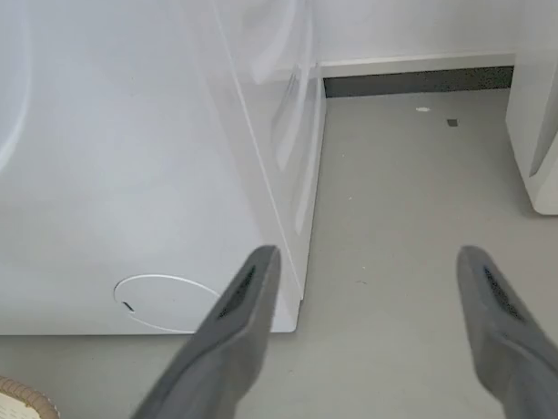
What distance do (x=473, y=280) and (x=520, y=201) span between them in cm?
57.6

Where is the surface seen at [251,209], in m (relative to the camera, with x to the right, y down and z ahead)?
(-0.020, 0.001, 0.359)

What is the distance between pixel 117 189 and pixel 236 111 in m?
0.106

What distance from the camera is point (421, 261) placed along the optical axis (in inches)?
21.86

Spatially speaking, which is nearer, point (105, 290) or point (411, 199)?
point (105, 290)

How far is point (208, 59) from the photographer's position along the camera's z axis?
291 mm

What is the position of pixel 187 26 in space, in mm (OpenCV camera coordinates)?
(-49, -100, 264)

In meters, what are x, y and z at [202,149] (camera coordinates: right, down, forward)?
(-0.050, -0.040, 0.318)

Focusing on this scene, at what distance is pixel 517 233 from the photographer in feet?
1.812

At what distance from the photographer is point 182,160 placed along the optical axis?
0.327 meters

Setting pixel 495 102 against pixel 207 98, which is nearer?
pixel 207 98

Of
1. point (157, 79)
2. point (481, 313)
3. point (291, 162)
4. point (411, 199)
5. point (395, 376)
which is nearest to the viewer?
point (481, 313)

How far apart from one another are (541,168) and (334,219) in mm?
283

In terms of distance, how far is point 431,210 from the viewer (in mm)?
616

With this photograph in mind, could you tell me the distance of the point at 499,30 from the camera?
71.2 cm

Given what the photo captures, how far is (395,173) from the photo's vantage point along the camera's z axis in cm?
68.8

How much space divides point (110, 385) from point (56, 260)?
17.2cm

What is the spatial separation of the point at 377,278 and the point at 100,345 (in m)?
0.338

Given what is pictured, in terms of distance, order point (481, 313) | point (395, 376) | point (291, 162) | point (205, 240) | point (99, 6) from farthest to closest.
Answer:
point (291, 162) → point (395, 376) → point (205, 240) → point (99, 6) → point (481, 313)

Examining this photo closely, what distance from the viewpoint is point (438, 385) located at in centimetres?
43.8

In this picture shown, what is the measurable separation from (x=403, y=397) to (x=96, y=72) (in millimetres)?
389

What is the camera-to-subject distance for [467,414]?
0.410 m

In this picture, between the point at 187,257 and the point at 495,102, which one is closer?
the point at 187,257
